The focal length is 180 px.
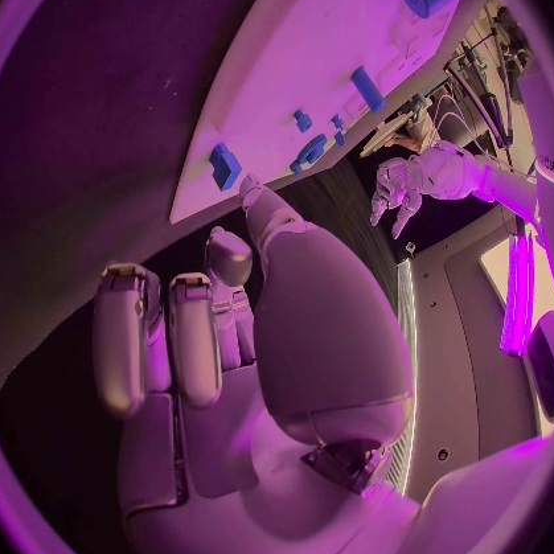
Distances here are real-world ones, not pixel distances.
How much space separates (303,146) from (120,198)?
255 millimetres

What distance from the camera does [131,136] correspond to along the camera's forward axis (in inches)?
2.45

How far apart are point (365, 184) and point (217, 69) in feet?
9.468

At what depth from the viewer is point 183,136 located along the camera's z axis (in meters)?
0.092

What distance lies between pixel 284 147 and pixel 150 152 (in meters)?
0.174

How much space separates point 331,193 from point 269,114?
5.419 feet

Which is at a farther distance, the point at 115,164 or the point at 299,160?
the point at 299,160

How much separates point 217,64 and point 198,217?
0.614 ft

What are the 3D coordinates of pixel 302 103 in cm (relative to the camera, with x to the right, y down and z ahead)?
(2.4, -12.3, 12.8)

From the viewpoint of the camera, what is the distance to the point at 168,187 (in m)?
0.125

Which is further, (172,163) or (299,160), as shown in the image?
(299,160)

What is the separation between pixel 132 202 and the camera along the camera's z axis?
0.103m

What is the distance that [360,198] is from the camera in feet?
7.239

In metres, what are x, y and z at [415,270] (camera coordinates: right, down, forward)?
(2.167, -0.045, 2.307)

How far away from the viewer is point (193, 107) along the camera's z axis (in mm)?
79

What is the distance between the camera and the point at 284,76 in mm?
83

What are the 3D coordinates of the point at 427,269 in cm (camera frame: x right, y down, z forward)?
(222.9, -5.2, 210.0)

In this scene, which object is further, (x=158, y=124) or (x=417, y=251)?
(x=417, y=251)

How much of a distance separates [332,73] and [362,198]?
259.7 cm

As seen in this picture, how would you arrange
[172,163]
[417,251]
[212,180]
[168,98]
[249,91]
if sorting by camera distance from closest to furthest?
[168,98] → [249,91] → [172,163] → [212,180] → [417,251]

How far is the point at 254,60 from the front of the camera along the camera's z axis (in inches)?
2.45

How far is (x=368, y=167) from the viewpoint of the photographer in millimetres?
2253

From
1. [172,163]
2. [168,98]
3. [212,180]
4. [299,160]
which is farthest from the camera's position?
[299,160]
